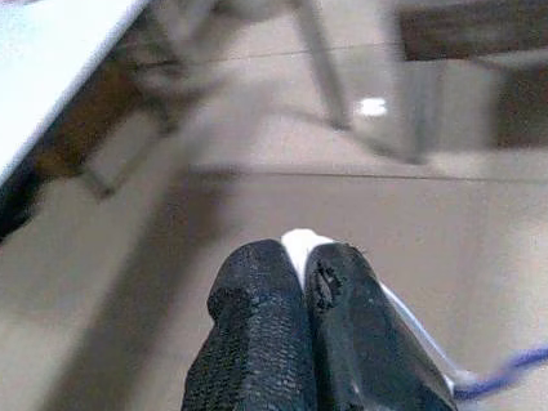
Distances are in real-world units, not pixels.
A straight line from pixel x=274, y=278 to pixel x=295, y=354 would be 2 cm long.
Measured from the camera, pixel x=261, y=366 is 6 cm away.
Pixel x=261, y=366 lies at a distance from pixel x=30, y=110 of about 59 cm.
